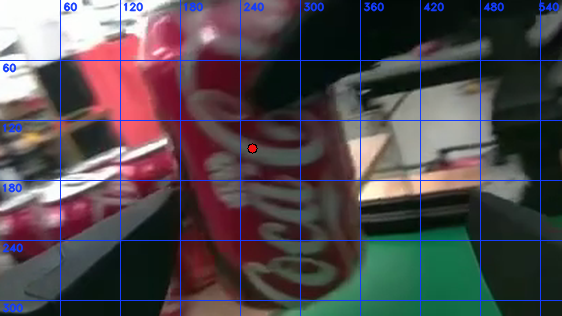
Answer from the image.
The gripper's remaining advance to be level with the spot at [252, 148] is 4.0 cm.
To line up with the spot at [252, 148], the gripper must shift left.
